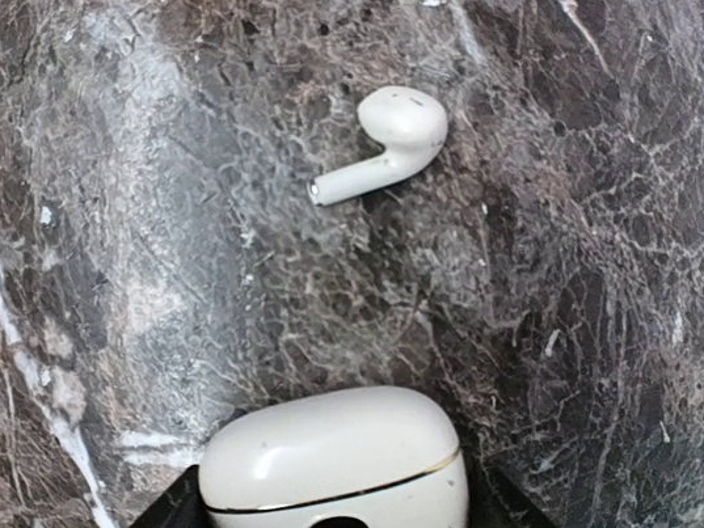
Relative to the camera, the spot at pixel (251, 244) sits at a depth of 9.4 cm.
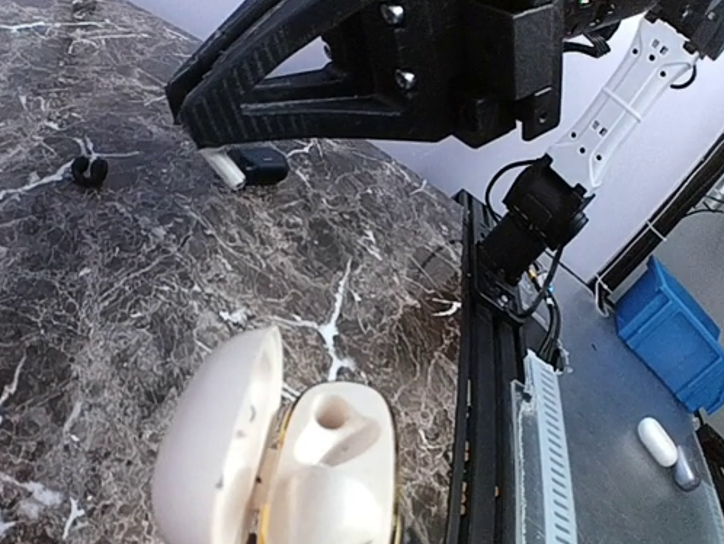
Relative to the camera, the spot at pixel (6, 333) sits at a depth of 19.5 cm.
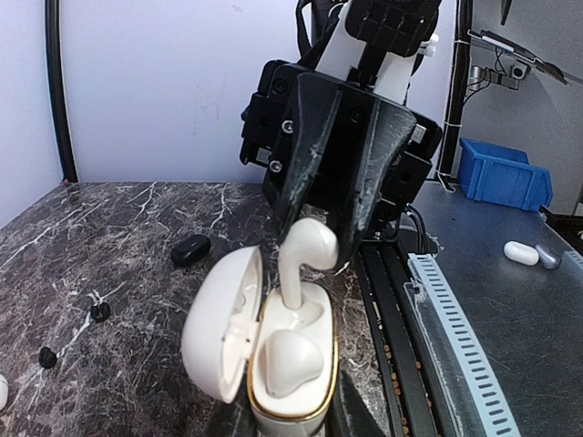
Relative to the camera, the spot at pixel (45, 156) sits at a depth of 64.8 cm.
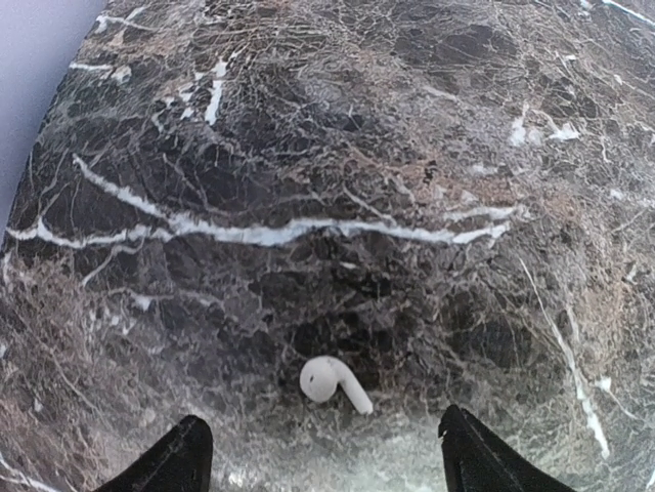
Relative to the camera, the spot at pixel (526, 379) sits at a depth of 12.5 cm.
